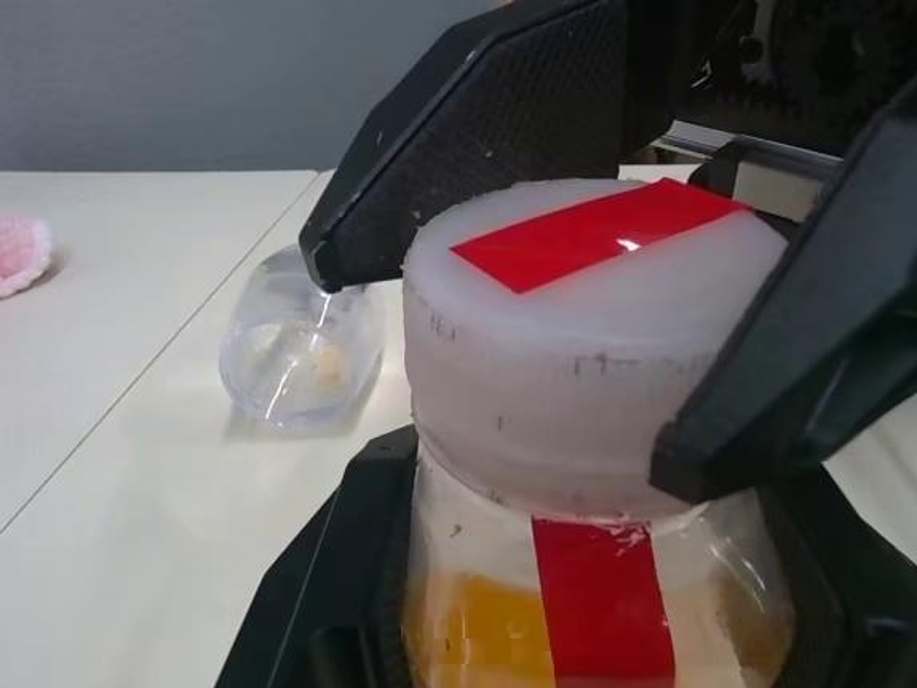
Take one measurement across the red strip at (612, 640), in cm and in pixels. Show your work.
Real size ≈ 1.2 cm
Opposite edges: (550, 649), (670, 633)
Size in the image = √((670 - 550)² + (649 - 633)²) = 121 px
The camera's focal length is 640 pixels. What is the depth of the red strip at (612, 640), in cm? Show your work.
Depth = focal length × real size / size in the image = 640 × 1.2 / 121 = 6.3 cm
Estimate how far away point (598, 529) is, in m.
0.06
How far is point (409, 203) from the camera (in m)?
0.07
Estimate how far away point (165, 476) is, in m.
0.27
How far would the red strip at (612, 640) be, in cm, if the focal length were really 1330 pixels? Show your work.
Depth = focal length × real size / size in the image = 1330 × 1.2 / 121 = 13.2 cm
